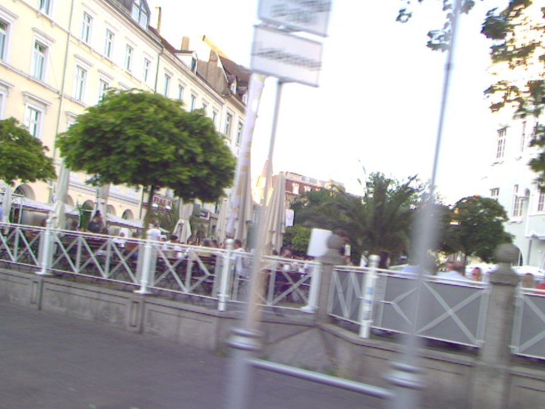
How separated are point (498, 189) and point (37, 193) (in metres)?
27.9

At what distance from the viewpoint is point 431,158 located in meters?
2.38

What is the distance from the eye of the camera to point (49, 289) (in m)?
10.1

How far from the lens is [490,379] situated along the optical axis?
239 inches

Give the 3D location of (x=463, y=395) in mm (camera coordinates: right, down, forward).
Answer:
(2118, 2027, 6223)

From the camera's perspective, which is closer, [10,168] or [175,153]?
[175,153]

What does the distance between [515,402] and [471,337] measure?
0.82 metres

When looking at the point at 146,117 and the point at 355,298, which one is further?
the point at 146,117

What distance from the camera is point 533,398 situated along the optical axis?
5.87m

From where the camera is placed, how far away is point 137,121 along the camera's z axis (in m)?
9.81

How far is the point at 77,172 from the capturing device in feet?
36.8

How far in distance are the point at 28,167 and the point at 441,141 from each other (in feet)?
39.0

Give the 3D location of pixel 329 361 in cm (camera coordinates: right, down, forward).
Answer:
(76, 202, 762)

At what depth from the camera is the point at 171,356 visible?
24.6ft

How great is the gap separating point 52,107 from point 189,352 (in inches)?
1133

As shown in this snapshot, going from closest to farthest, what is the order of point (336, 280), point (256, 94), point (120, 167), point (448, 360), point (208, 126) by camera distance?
1. point (256, 94)
2. point (448, 360)
3. point (336, 280)
4. point (120, 167)
5. point (208, 126)

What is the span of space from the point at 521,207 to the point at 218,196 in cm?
2851

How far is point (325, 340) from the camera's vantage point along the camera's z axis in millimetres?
8011

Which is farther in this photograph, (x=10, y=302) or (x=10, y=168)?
(x=10, y=168)

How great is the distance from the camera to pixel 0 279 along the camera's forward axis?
10.9m

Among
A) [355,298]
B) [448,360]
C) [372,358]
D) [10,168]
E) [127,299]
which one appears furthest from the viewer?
[10,168]

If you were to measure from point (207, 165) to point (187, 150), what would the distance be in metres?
0.58

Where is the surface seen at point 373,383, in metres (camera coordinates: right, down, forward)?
(1.22, 2.06, 6.77)
